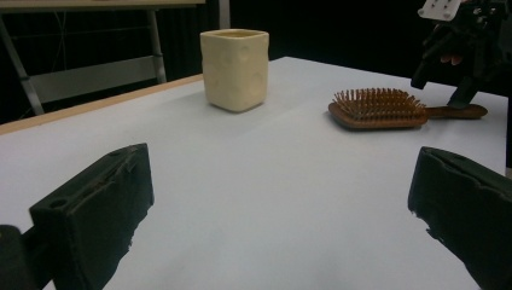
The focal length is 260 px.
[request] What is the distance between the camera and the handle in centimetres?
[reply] 39.3
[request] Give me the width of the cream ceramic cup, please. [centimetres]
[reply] 9.7
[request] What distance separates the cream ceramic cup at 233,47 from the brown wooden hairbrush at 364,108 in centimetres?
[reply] 19.6
